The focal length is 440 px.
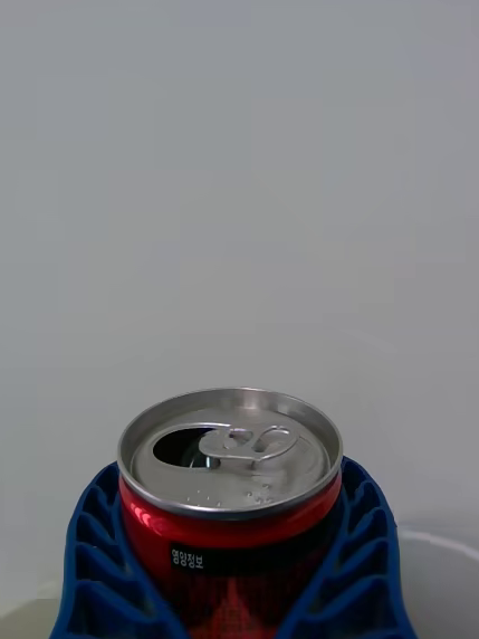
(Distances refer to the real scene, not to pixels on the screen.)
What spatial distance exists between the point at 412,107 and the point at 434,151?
0.028m

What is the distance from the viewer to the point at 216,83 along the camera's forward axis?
262mm

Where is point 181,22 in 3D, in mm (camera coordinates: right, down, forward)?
(-35, -178, 258)

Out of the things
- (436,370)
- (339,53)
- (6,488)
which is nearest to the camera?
(339,53)

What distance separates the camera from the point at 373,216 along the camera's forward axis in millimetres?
261

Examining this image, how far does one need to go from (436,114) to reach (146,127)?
0.172 meters

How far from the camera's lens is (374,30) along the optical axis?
242 mm

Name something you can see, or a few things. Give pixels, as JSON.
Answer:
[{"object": "red can", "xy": [228, 490]}]

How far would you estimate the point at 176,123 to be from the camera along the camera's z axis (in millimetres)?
271

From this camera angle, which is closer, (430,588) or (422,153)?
(422,153)

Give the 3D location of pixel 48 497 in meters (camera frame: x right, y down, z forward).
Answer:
(-0.155, 0.144, 0.352)

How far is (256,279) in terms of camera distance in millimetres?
282

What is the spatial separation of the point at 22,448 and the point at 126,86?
0.922 feet

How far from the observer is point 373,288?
26.9 centimetres

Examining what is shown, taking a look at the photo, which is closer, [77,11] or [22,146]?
[77,11]

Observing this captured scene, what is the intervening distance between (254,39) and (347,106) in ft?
0.223

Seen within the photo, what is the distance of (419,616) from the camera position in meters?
0.285

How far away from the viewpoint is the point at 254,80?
26.0 centimetres
